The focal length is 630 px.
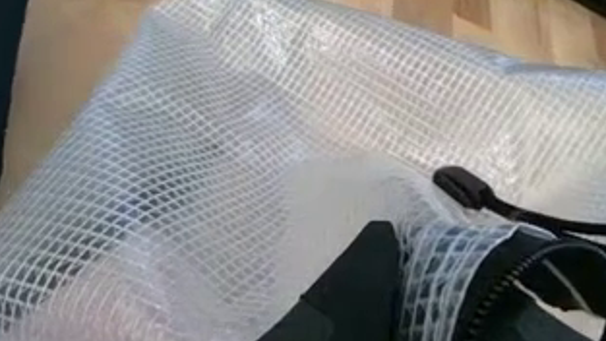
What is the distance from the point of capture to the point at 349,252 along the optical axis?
0.292 feet

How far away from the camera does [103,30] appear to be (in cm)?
29.2

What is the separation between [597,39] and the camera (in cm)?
48.7

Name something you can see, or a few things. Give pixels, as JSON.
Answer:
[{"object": "white mesh pouch", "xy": [297, 159]}]

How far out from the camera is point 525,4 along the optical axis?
46.0 cm

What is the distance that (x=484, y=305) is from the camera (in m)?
0.072

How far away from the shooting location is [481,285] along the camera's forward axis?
7.6 centimetres

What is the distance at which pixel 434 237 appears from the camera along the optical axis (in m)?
0.093

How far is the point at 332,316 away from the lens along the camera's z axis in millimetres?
70
